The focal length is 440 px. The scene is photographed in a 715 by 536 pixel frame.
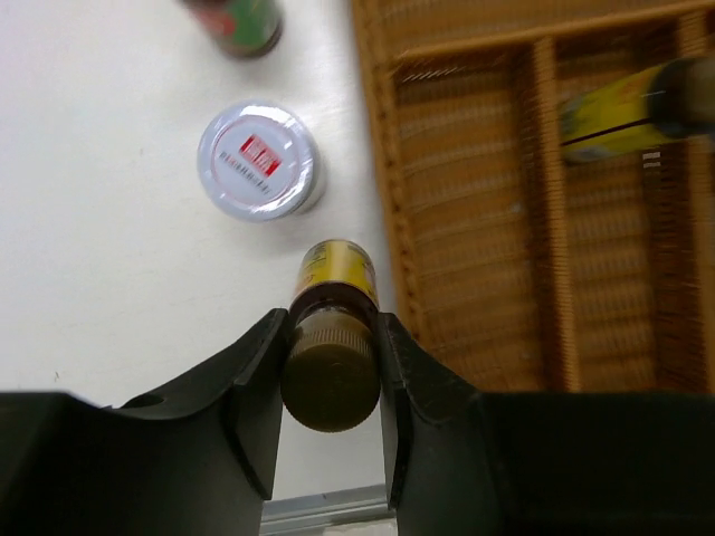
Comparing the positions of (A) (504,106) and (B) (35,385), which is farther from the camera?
(B) (35,385)

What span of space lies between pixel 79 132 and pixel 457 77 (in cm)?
27.4

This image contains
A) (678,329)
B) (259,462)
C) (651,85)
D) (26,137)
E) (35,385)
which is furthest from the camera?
(35,385)

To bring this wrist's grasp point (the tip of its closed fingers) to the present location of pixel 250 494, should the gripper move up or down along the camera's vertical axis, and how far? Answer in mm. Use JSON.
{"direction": "down", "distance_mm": 32}

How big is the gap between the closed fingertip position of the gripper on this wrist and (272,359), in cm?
3.8

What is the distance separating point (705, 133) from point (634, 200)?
129 millimetres

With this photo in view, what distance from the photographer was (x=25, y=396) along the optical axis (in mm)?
35

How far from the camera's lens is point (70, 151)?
1.053 feet

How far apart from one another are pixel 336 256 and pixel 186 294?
0.584ft

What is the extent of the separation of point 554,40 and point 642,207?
0.139 metres

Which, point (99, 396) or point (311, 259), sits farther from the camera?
point (99, 396)

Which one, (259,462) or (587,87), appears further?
(587,87)

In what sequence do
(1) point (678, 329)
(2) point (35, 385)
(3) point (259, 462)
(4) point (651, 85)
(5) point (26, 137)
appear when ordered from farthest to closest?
(2) point (35, 385), (5) point (26, 137), (1) point (678, 329), (4) point (651, 85), (3) point (259, 462)

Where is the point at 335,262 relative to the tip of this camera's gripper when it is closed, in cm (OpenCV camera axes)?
(-0.1, -2.1, 4.5)

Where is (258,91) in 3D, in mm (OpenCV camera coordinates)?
(-65, -129, 312)

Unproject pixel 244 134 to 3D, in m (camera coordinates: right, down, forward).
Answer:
(-0.054, -0.071, 0.225)

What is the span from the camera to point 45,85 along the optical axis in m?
0.314

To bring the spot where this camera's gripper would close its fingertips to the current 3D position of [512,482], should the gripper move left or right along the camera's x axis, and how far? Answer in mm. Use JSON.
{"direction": "right", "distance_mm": 19}

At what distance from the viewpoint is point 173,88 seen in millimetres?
312

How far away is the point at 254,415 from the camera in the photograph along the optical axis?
0.316 ft

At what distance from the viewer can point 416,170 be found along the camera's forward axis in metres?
0.311

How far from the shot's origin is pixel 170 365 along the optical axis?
34.6 centimetres

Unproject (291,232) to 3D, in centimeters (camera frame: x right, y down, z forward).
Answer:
(-4.3, -2.9, 32.7)

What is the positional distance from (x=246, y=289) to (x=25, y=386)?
7.92 inches

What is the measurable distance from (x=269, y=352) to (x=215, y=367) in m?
0.020

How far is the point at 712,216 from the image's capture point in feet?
0.892

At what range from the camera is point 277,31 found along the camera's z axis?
300mm
